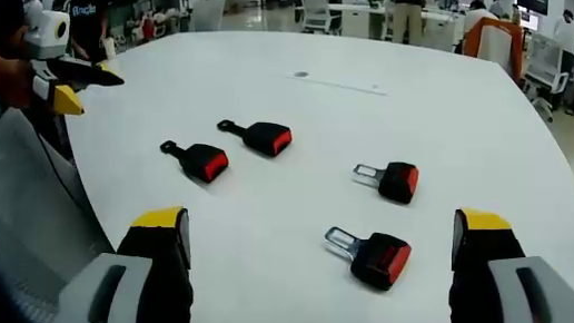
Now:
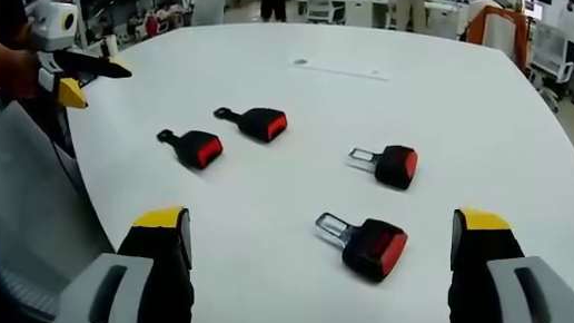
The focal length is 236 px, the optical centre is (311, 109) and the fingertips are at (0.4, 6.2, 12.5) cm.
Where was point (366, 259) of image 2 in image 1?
[374, 270]
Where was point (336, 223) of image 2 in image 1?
[344, 236]
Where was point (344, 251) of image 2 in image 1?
[352, 262]
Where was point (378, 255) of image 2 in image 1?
[385, 266]
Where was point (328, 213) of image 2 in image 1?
[337, 227]
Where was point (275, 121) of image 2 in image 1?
[280, 137]
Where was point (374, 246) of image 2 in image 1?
[381, 258]
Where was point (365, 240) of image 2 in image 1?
[372, 252]
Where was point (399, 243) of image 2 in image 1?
[404, 255]
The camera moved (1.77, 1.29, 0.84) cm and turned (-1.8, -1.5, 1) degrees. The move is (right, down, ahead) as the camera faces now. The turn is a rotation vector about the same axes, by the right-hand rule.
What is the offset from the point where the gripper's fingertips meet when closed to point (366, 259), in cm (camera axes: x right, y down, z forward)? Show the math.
In image 1: (374, 270)
Lens distortion: too large to triangulate
Depth ≈ 16.6 cm
Right of the camera ≈ 4.7 cm
Down from the camera ≈ 12.7 cm
From the fingertips = (right, down, depth) − fingertips = (4.7, 12.7, 16.6) − (0.4, 6.2, 12.5) = (4.3, 6.5, 4.1) cm
Between the fingers? no
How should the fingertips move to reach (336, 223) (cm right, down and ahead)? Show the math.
In image 1: (344, 236)
Lens distortion: too large to triangulate
Depth ≈ 22.2 cm
Right of the camera ≈ 2.6 cm
Down from the camera ≈ 11.8 cm
From the fingertips = (right, down, depth) − fingertips = (2.6, 11.8, 22.2) − (0.4, 6.2, 12.5) = (2.2, 5.6, 9.7) cm
Between the fingers? no
